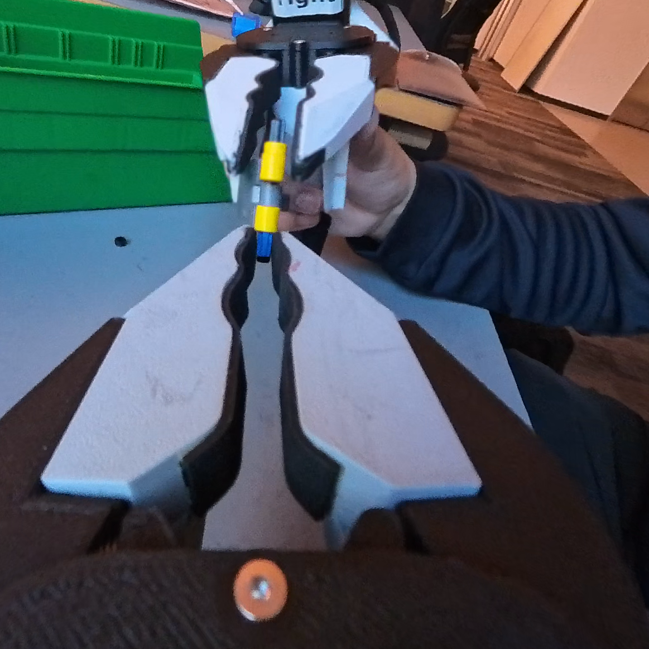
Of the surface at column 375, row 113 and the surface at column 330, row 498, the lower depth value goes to the surface at column 330, row 498.
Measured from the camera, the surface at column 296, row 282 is 10.5 cm away.
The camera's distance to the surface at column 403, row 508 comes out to 6.7 cm.
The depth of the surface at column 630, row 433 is 45.1 cm.
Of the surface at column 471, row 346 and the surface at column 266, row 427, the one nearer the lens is the surface at column 266, row 427.
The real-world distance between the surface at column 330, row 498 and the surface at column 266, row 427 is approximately 16.6 cm.
